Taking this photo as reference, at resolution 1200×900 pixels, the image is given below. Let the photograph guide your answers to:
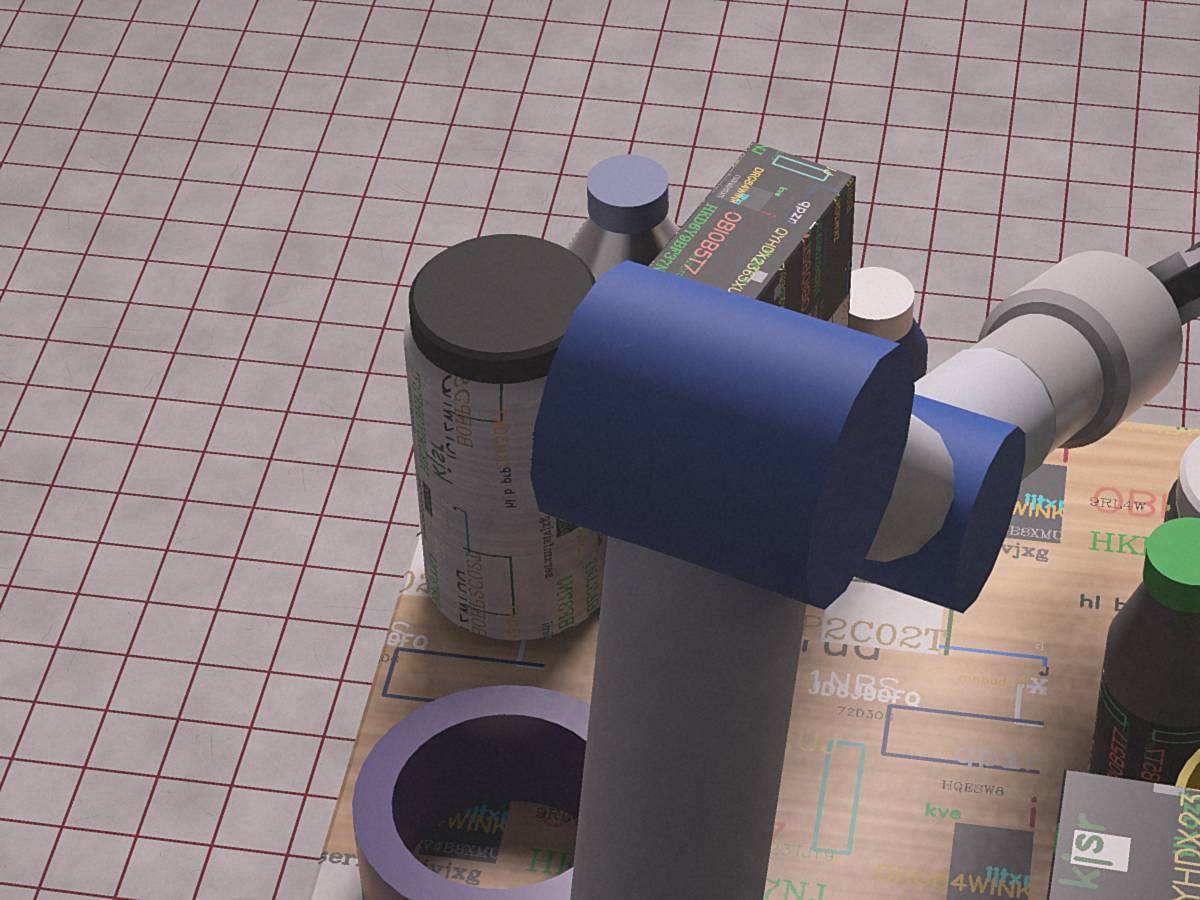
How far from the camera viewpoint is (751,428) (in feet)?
2.140

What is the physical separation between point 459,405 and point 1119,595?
0.276 meters

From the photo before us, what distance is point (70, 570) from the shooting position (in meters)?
2.023

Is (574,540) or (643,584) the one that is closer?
(643,584)

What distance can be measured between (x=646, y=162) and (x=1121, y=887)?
365mm

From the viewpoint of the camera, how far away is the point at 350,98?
2.380 meters

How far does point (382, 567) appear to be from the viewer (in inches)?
79.45

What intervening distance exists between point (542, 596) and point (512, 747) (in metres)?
0.074

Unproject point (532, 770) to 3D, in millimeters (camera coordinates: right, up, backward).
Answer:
(-24, -114, -1080)

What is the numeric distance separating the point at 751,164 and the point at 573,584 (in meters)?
0.174

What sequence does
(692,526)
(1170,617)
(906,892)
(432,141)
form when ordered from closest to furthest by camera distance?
(692,526) < (1170,617) < (906,892) < (432,141)

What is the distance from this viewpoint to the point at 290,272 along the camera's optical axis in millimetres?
2233

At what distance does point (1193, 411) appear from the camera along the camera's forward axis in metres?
2.107

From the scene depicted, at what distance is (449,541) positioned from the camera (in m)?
1.116

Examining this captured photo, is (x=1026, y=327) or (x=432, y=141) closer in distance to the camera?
(x=1026, y=327)

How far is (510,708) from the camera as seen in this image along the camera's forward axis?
106.2cm

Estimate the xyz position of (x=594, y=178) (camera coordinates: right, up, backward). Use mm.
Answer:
(-2, 100, -1112)

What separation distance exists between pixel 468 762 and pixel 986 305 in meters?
1.182

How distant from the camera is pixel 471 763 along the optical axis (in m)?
1.075

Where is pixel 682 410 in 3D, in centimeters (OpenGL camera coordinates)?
(1.8, 0.9, -65.8)

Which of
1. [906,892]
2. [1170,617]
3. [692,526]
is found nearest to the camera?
[692,526]

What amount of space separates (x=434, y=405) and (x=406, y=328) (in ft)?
0.108
